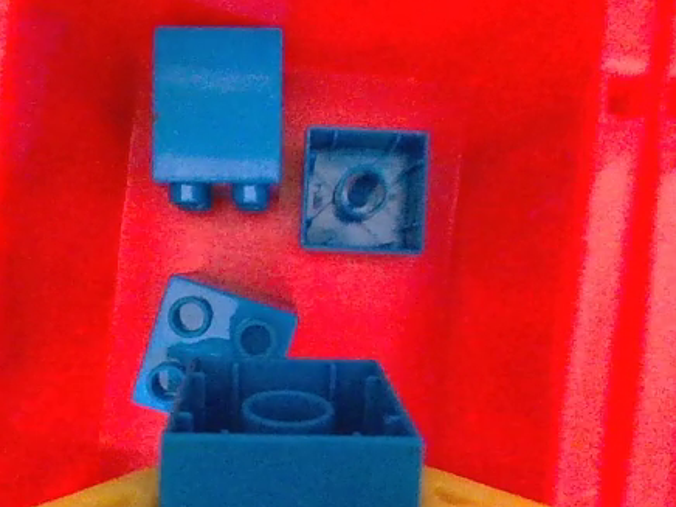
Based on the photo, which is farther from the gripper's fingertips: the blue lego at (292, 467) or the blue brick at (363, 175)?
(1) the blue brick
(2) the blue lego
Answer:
1
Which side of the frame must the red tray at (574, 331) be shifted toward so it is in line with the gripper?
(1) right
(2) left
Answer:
2
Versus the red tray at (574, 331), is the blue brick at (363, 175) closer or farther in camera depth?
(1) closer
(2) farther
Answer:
2
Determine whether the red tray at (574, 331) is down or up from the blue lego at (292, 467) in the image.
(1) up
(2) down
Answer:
1
